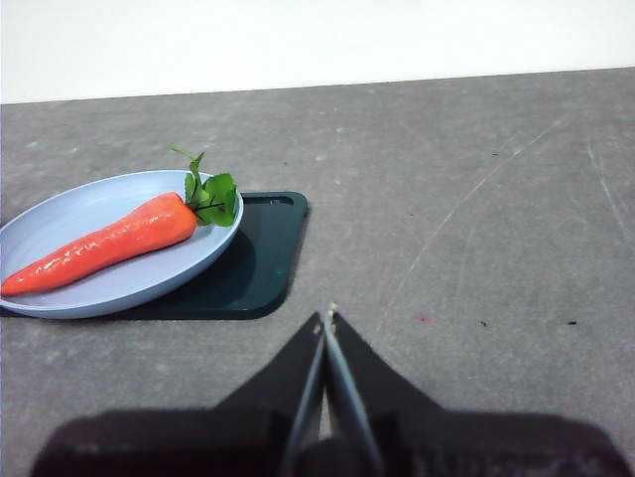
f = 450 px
For this image, determine the depth of pixel (287, 319). Tell me briefly. -> Roughly 30.1 centimetres from the viewpoint.
I want to know how far pixel (65, 35) is from pixel (287, 319). Tell me briefly. -> Estimated: 69.9 centimetres.
Need depth of pixel (57, 46) from the camera. Tell me briefly. -> About 74.1 centimetres from the camera.
How far off is pixel (167, 308) from pixel (329, 456)? Tell me briefly. -> roughly 17.7 centimetres
how much behind pixel (167, 308) is pixel (65, 35)
Tell me briefly. -> Depth difference is 41.8 centimetres.
Compute the norm of the vector from pixel (408, 64) to pixel (447, 48). Tell me briefly. -> I get 6.3 centimetres.
which is deeper pixel (329, 456) or pixel (447, 48)
Tell me briefly. -> I'd go with pixel (447, 48).
Work out how far pixel (408, 64) is from the camera's viewpoint. Tell me briefly. -> Roughly 70.8 centimetres from the viewpoint.
